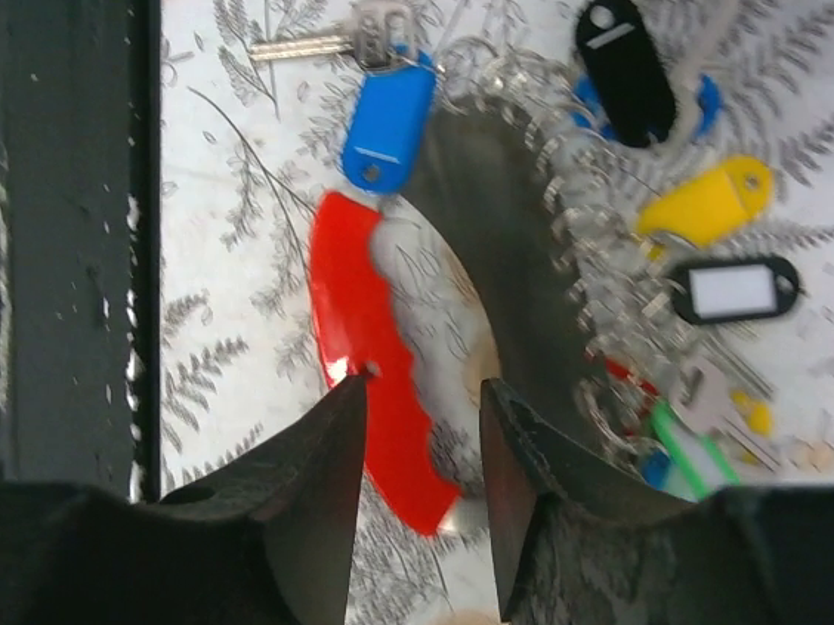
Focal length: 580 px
After exchanging the two side halves of this picture, would the left half contain the yellow tag at (723, 198)?

yes

If x-coordinates increased from the right edge toward the left edge, would the blue tag at (395, 102) have a lower x-coordinate than the silver key at (701, 401)?

no

Which of the two gets the smaller horizontal pixel coordinate, the blue tag at (395, 102) or the silver key at (701, 401)?

the blue tag

After mirroring the image top-to-bottom, which would appear higher, the silver key at (701, 401) or the yellow tag at (723, 198)?

the silver key

